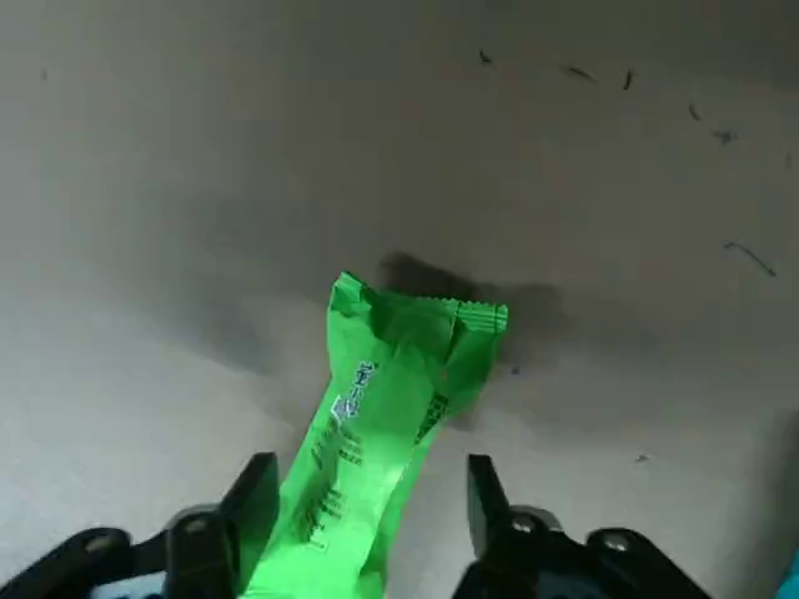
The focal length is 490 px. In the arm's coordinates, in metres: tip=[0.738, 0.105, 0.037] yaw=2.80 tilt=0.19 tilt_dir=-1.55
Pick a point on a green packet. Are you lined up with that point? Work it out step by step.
Green packet: pixel (412, 358)
Where the gripper would land: (374, 470)
Offset right in the picture ≈ 0.014 m
Offset up in the picture ≈ 0.037 m
Picture right, in the arm's axes = (cos(yaw), sin(yaw)) = (cos(2.80), sin(2.80)) = (-0.942, 0.335)
Picture up, in the arm's axes = (-sin(yaw), cos(yaw)) = (-0.335, -0.942)
Move = offset right * picture right + offset up * picture up = 0.014 * (-0.942, 0.335) + 0.037 * (-0.335, -0.942) = (-0.026, -0.030) m
Goal = tip + move = (0.738, 0.105) + (-0.026, -0.030) = (0.712, 0.075) m
Length of the move = sqrt((-0.026)^2 + (-0.030)^2) = 0.040 m
Lined up (within 0.02 m)? 0.040 >= 0.02, so no
